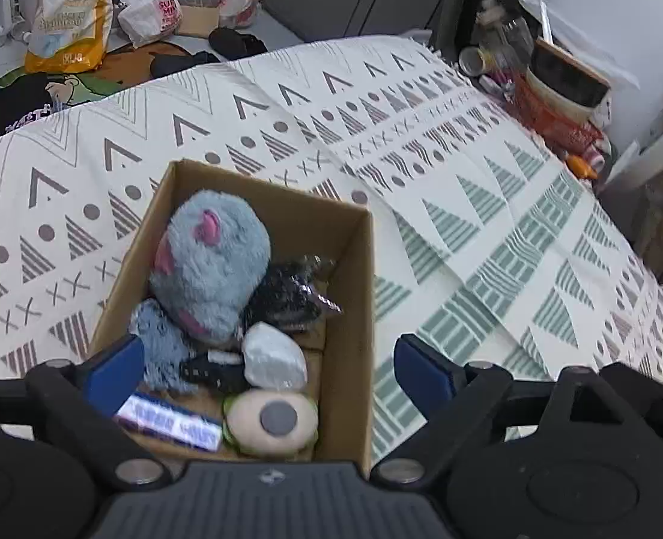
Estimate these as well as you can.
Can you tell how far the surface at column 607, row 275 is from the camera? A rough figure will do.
522 millimeters
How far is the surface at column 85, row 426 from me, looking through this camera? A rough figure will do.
68 millimeters
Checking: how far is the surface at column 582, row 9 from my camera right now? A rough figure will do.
814 millimeters
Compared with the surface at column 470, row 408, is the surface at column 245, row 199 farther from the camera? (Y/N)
Y
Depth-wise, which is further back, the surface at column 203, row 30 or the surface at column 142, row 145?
The surface at column 203, row 30
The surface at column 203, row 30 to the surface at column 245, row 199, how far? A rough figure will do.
1198 millimeters
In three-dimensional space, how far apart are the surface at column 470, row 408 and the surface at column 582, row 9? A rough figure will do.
1129 millimeters
